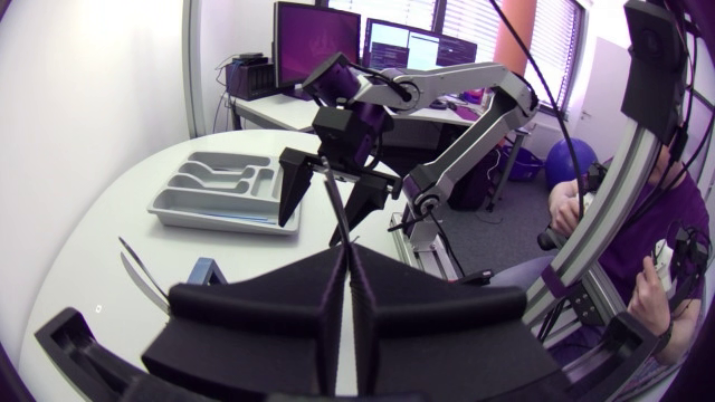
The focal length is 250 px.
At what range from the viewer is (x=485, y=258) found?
1420 mm

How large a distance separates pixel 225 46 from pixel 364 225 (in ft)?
5.564

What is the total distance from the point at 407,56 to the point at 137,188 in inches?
69.32

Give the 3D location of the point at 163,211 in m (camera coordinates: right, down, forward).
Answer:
(-0.396, 0.064, 0.441)

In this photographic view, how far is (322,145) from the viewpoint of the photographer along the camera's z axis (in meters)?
0.305

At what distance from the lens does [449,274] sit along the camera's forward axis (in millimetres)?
422

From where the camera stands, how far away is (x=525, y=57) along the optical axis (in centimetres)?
162.4

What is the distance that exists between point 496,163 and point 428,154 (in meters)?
0.916

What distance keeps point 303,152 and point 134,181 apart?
2.207 feet

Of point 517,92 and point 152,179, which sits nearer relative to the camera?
point 517,92

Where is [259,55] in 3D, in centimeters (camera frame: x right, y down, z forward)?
(-49.1, -71.4, 123.7)

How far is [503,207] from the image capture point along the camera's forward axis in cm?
191.7

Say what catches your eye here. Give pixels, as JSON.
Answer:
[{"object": "fork", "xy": [336, 207]}]

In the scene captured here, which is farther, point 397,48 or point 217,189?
point 397,48

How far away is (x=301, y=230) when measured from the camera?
0.536 m

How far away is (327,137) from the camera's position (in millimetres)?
284

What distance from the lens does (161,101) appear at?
2.863ft

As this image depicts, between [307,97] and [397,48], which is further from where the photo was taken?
[397,48]
